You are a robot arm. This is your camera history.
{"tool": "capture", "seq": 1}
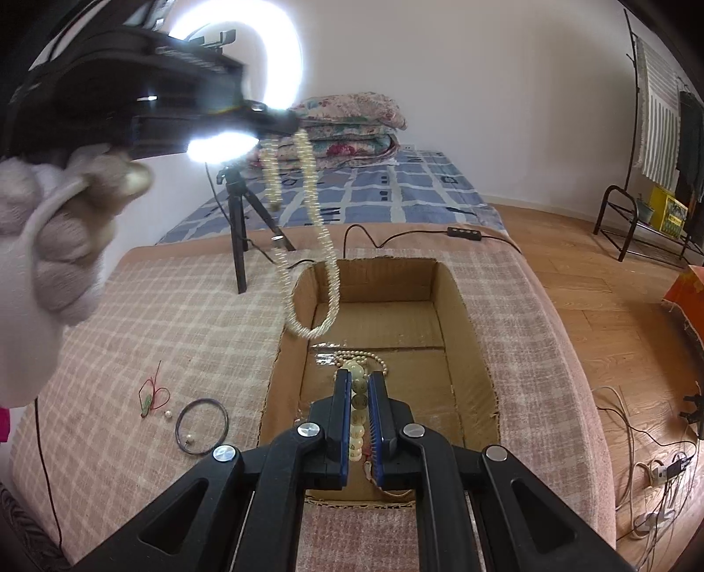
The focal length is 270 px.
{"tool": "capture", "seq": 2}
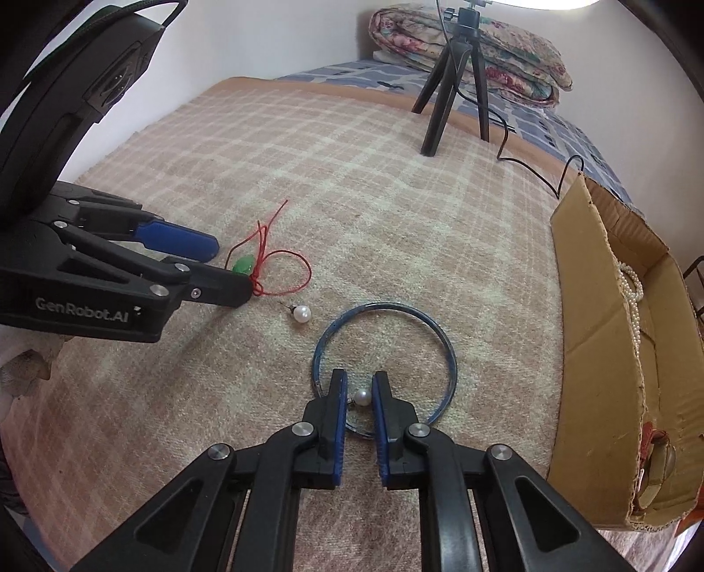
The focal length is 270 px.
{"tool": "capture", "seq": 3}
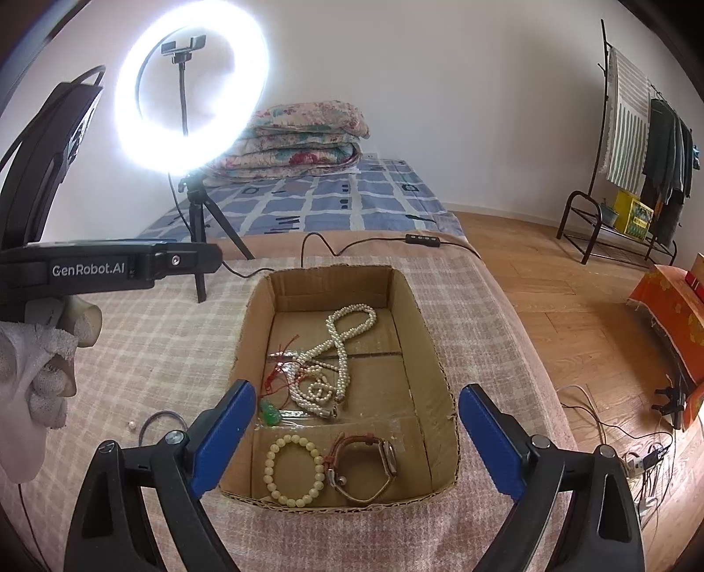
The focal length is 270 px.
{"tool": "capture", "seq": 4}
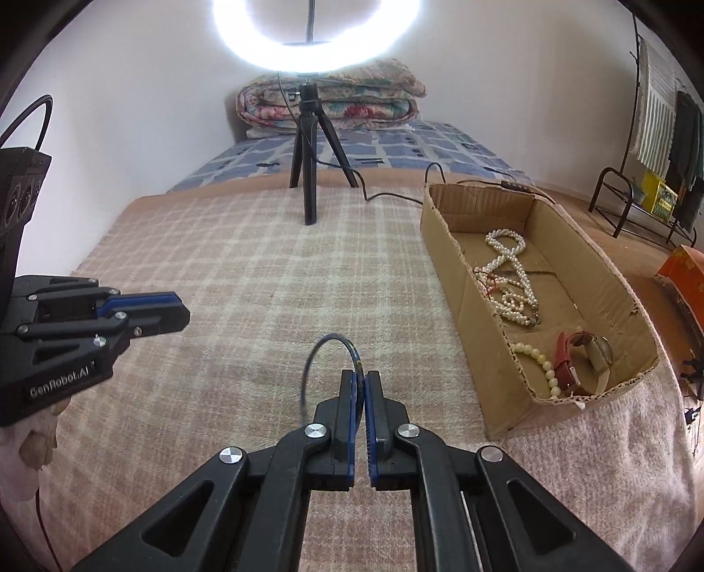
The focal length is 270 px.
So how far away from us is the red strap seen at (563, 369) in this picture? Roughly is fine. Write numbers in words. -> sixteen centimetres
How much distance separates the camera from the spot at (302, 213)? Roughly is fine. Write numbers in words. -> thirty-six centimetres
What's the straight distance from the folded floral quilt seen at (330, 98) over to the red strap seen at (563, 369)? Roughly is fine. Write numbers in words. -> one hundred eleven centimetres
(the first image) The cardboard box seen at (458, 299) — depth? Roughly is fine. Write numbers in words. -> twenty-seven centimetres
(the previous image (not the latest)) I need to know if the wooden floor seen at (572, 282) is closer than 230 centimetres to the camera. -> yes
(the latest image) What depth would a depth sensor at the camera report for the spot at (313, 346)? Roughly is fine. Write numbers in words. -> twenty-one centimetres
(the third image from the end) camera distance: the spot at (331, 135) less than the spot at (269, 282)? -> no
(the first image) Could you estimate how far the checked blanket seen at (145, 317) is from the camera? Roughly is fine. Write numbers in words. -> thirty-eight centimetres
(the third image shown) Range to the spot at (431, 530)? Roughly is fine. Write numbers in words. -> sixteen centimetres
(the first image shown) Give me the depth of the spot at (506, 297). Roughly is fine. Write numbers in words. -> thirty-five centimetres
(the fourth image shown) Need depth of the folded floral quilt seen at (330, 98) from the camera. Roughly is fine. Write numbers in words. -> eighty-two centimetres
